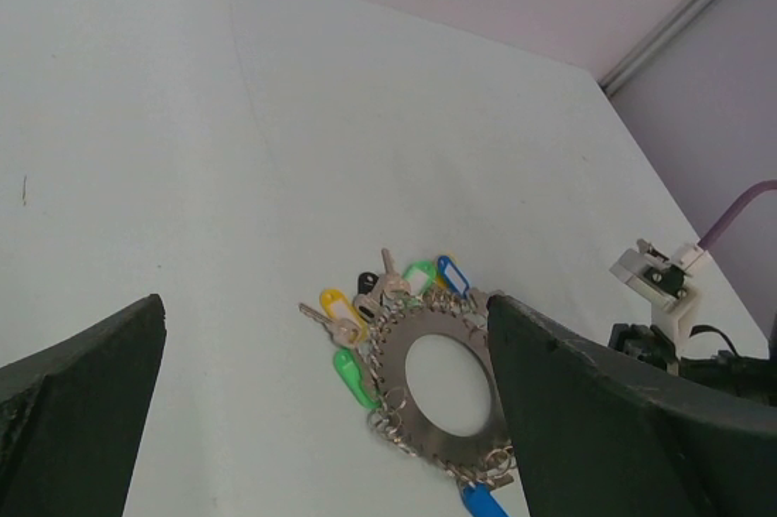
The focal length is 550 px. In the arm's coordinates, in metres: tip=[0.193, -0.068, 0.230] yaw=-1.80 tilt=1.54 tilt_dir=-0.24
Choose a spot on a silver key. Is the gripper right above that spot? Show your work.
Silver key: pixel (345, 331)
Spot straight below the gripper: (166, 494)
Gap right in the image: about 0.115 m
Gap up in the image: about 0.131 m
Image right, in the arm's axes = (cos(yaw), sin(yaw)) = (cos(-1.80), sin(-1.80)) = (-0.227, -0.974)
Image up, in the arm's axes = (-sin(yaw), cos(yaw)) = (0.974, -0.227)
Move = gap right * image right + gap up * image up = 0.115 * (-0.227, -0.974) + 0.131 * (0.974, -0.227) = (0.101, -0.142) m
Goal = tip + move = (0.193, -0.068) + (0.101, -0.142) = (0.294, -0.210) m
Distance to move = sqrt(0.101^2 + (-0.142)^2) = 0.174 m
Lined up (within 0.02 m)? 0.174 >= 0.02, so no
